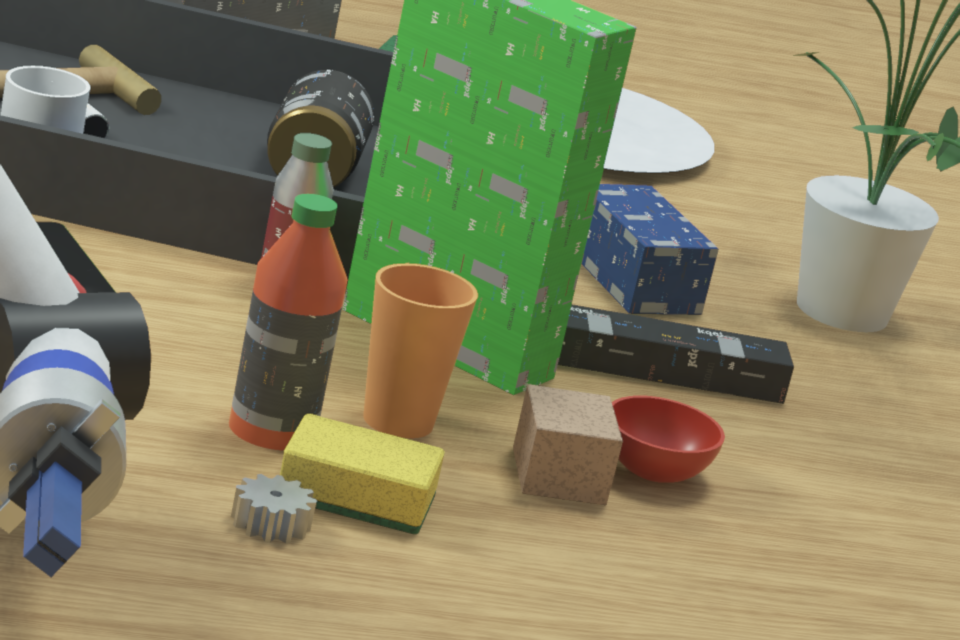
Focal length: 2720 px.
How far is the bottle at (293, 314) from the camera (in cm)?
197.9
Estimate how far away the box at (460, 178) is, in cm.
220.2
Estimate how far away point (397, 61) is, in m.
2.099
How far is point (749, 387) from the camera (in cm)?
218.6
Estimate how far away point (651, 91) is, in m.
2.869
